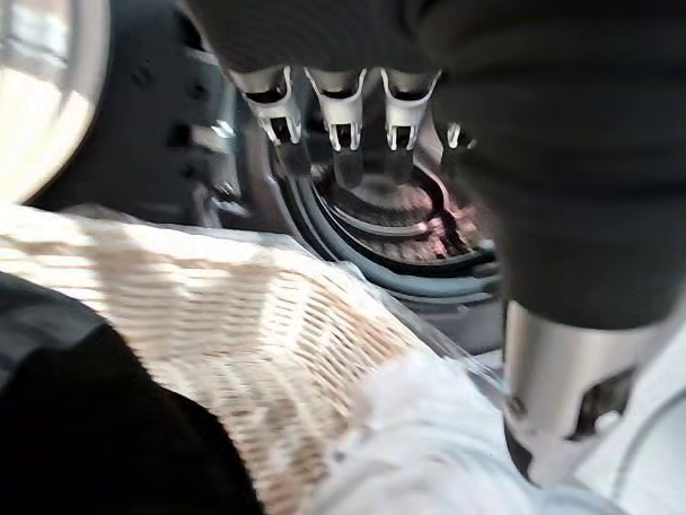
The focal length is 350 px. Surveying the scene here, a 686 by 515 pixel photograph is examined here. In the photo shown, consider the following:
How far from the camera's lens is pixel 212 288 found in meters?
0.229

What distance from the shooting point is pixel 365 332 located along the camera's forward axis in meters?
0.241

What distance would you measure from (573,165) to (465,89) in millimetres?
20

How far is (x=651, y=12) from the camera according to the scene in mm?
38

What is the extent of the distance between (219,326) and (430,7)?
0.768ft

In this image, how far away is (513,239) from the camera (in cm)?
6.5

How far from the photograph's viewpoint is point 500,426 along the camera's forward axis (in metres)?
0.169

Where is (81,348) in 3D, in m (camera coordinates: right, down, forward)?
(-0.083, 0.029, 0.115)

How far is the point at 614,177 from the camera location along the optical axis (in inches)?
1.91

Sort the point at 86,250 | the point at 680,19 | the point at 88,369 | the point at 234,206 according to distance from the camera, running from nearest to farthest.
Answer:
the point at 680,19, the point at 88,369, the point at 86,250, the point at 234,206

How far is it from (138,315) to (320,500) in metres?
0.144

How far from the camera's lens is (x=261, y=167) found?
1.193 ft

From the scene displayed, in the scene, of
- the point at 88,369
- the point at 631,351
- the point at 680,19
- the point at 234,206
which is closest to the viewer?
the point at 680,19

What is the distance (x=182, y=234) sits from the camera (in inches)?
7.96

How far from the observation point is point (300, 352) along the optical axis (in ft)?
0.877

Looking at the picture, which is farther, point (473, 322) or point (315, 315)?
point (473, 322)

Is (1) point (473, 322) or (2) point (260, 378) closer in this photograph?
(2) point (260, 378)

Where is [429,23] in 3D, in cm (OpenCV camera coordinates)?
(1.3, -3.5, 5.4)

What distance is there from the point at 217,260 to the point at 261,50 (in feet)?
0.526

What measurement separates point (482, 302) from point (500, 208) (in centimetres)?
43.4

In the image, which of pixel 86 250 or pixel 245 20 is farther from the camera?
pixel 86 250

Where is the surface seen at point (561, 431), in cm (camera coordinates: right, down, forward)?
(5.2, 4.2, 8.1)

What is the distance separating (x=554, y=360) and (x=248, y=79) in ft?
0.365
